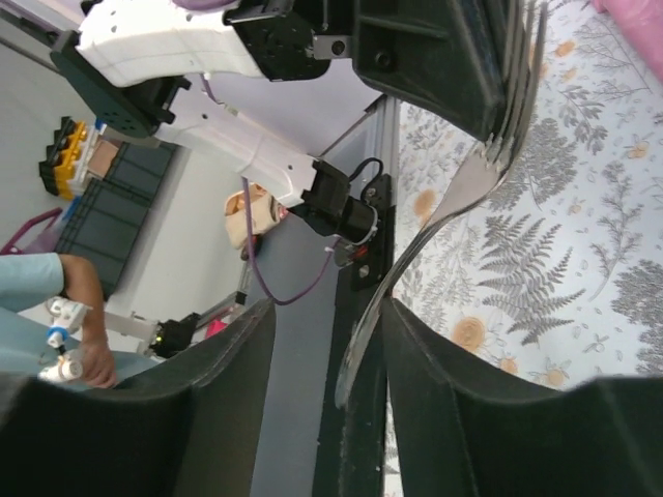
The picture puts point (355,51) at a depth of 16.8 cm.
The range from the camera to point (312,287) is 72.6 cm.
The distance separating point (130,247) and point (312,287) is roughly 191.5 cm.
